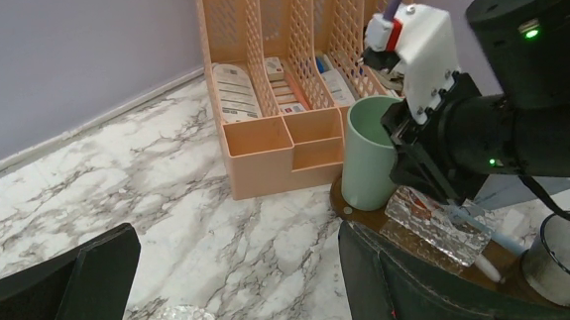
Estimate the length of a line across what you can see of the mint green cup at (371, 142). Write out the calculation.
Actual span ≈ 14.0 cm
Edge pixels: (367, 210), (374, 97)
Span in the image = sqrt((374 - 367)^2 + (210 - 97)^2) = 113 px
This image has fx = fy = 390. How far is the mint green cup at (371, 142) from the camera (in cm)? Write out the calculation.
Distance from the camera = focal length * actual span / span in the image = 390 * 14.0 / 113 = 48.3 cm
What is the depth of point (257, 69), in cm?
64.0
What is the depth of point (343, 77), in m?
0.686
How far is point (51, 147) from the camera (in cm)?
61.8
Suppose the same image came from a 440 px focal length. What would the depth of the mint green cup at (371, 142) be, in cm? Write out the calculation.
Distance from the camera = focal length * actual span / span in the image = 440 * 14.0 / 113 = 54.5 cm
